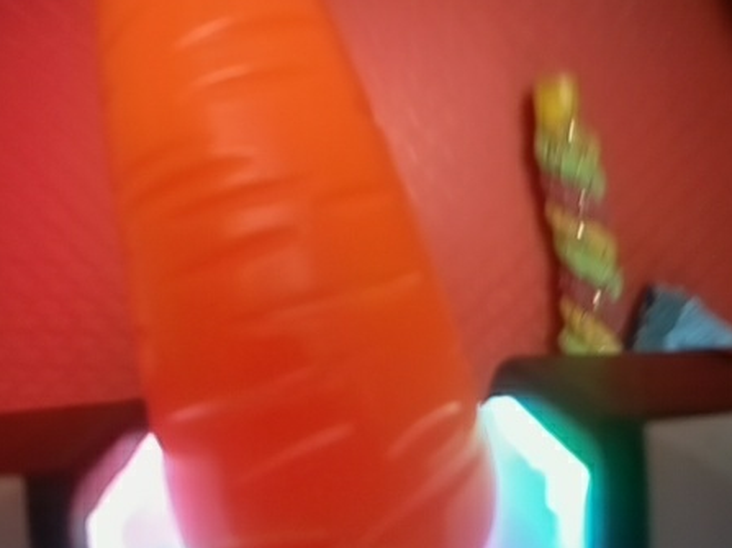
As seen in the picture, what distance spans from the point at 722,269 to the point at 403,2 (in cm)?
13.5

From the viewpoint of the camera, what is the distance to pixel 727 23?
16.9cm

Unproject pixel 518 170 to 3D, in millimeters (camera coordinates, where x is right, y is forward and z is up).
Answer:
(48, 170, 32)

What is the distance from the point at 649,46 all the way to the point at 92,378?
0.207 meters

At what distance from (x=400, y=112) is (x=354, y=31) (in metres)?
0.028

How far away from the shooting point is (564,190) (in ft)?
0.547

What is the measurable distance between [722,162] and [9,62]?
9.14 inches

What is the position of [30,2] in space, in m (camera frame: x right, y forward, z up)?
(-0.106, 0.155, 0.086)

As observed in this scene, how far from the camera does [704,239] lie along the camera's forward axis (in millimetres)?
177

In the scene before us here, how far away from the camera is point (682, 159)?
17.3 centimetres

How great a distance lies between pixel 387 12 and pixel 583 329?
0.115m

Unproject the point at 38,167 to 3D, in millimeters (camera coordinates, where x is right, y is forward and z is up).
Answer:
(-103, 161, 33)

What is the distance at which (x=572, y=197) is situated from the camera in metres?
0.166

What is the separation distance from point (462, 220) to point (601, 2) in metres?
0.081

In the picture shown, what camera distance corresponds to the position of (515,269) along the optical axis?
0.173m

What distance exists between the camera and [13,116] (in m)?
0.159

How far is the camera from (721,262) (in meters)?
0.179

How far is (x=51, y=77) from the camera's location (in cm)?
15.8
